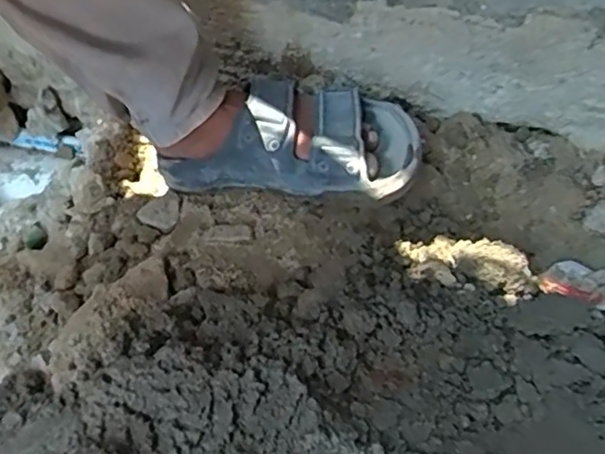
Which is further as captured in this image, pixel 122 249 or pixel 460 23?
pixel 122 249

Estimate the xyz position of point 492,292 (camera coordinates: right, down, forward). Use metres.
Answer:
(0.165, 0.057, 0.547)

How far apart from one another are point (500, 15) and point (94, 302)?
0.420 meters

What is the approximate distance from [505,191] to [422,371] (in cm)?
20.5

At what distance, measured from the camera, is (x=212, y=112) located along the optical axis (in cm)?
56.2

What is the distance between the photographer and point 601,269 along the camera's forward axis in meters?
0.552

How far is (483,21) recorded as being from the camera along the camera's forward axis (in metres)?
0.531

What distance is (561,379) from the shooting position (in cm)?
49.9

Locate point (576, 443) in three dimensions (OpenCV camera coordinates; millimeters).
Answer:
(203, 161, 467)

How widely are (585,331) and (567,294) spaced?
4.5 centimetres

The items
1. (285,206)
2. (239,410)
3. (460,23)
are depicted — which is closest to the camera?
(239,410)

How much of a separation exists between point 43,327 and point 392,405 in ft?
1.085

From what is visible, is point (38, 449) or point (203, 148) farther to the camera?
point (203, 148)

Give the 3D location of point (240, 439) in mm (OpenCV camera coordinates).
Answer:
(-43, 149, 445)

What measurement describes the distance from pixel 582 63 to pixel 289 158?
0.877 feet

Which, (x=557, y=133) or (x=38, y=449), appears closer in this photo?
(x=38, y=449)

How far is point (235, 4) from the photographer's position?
58.9 centimetres

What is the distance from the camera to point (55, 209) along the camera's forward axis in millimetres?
703

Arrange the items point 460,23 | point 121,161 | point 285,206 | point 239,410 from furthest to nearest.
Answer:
1. point 121,161
2. point 285,206
3. point 460,23
4. point 239,410

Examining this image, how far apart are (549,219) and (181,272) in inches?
13.71

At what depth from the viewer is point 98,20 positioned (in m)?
0.445

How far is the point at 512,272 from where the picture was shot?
21.30 inches

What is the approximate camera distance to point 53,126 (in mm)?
811
